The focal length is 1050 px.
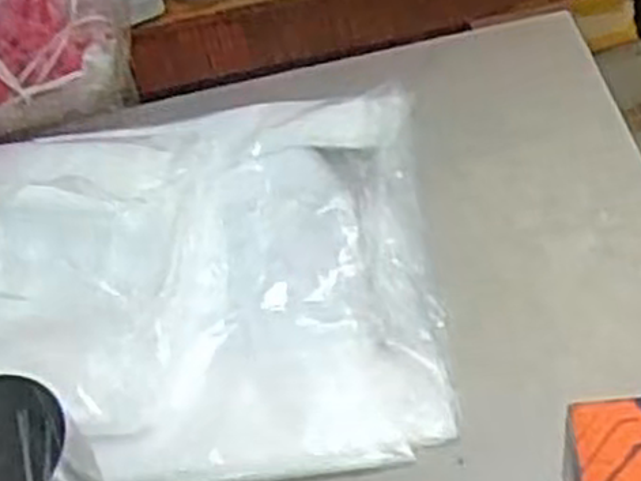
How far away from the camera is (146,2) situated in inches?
32.09

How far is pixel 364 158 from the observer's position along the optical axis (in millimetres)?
627

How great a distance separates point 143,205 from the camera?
61.3 centimetres

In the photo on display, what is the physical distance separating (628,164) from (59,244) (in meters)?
0.328

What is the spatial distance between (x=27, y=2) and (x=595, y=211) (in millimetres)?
383

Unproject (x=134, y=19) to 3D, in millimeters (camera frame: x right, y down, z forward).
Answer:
(-149, -176, 826)

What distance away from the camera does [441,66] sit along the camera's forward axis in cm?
68.0

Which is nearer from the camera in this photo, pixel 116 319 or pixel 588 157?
pixel 116 319

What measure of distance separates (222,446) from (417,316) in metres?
0.118

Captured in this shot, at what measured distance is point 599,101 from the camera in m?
0.640

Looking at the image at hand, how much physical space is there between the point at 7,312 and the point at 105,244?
6.5cm

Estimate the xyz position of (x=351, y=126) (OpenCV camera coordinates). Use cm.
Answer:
(1.9, -7.1, 64.5)

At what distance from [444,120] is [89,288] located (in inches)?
9.33

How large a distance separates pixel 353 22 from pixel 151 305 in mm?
372

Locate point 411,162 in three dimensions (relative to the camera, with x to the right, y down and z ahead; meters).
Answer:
(0.054, -0.046, 0.622)

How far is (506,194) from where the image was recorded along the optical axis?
1.982ft

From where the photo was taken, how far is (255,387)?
536 millimetres

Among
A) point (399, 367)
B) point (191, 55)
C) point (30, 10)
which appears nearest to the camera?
point (399, 367)

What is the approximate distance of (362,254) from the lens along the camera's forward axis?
575 millimetres

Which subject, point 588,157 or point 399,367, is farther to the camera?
point 588,157

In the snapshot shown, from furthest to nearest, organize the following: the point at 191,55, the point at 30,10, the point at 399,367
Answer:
the point at 191,55 → the point at 30,10 → the point at 399,367

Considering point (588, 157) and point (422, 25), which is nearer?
point (588, 157)

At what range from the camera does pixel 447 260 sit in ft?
1.880
